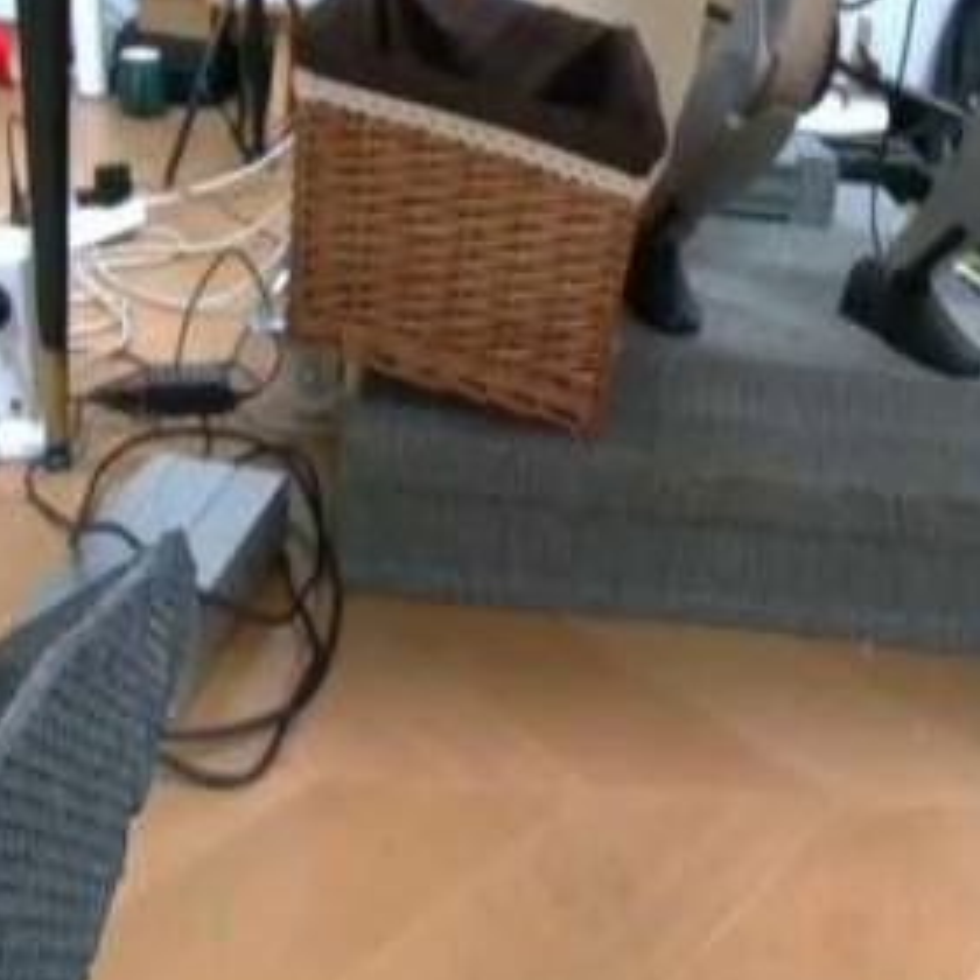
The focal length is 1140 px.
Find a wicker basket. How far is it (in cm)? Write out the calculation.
Position in the image: (467, 250)
Edges: (296, 208), (618, 304)
Apparent size = √((618 - 296)² + (304 - 208)²) = 336 px
Physical size ≈ 28.4 cm
Distance = focal length · physical size / apparent size = 1140 · 28.4 / 336 = 96.4 cm
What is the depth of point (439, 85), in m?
0.932
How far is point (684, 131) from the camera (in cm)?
117.7
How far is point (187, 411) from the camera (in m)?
1.270
